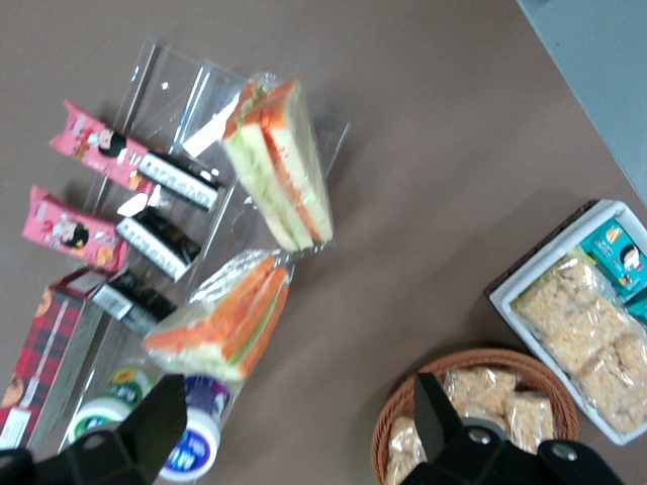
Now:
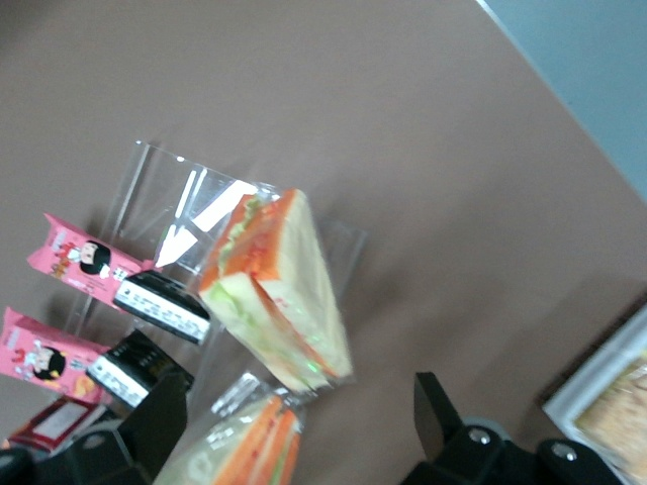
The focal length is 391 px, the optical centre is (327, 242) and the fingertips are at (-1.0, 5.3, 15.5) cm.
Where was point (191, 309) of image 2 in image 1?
[202, 182]
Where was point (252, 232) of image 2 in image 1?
[259, 107]
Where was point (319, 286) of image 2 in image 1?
[311, 155]
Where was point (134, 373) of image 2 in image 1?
[154, 233]
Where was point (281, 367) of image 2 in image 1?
[277, 221]
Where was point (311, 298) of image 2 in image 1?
[306, 159]
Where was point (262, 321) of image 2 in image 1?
[267, 172]
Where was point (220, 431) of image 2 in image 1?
[227, 272]
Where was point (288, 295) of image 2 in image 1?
[289, 145]
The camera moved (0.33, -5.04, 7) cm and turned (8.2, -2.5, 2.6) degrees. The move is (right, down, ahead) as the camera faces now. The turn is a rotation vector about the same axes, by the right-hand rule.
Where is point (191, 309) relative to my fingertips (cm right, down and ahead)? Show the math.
In image 1: (202, 182)
Lens distortion: small
With the camera's turn undone = (202, 182) rotated by (-8.2, 2.5, -2.6) degrees = (221, 244)
Disparity in y = 244 - 309 = -65 px
Pixels from centre = 244 - 242 = 2 px
Depth = (focal length · move down - pixels from centre · move ahead) / disparity = (391 · (-5.04) - 2 · 7) / (-65) = (-1970.64 - 14) / (-65) = -1984.64 / (-65) = 30.5 cm
Right of the camera = (x - centre x) · depth / focal length = (191 - 327) · 30.5 / 391 = -10.6 cm
Down from the camera = (y - centre y) · depth / focal length = (309 - 242) · 30.5 / 391 = 5.2 cm
From the fingertips = (right, down, depth) - fingertips = (-10.6, 5.2, 30.5) - (-1.0, 5.3, 15.5) = (-9.6, -0.1, 15.0) cm
Between the fingers? no
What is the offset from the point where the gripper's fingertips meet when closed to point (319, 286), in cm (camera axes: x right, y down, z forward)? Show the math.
In image 1: (311, 155)
Lens distortion: small
With the camera's turn undone = (311, 155) rotated by (-8.2, 2.5, -2.6) degrees = (326, 213)
Disparity in y = 213 - 286 = -73 px
Pixels from centre = 213 - 242 = -29 px
Depth = (focal length · move down - pixels from centre · move ahead) / disparity = (391 · (-5.04) - (-29) · 7) / (-73) = (-1970.64 - (-203)) / (-73) = -1767.64 / (-73) = 24.2 cm
Right of the camera = (x - centre x) · depth / focal length = (319 - 327) · 24.2 / 391 = -0.5 cm
Down from the camera = (y - centre y) · depth / focal length = (286 - 242) · 24.2 / 391 = 2.7 cm
From the fingertips = (right, down, depth) - fingertips = (-0.5, 2.7, 24.2) - (-1.0, 5.3, 15.5) = (0.5, -2.6, 8.7) cm
Between the fingers? no
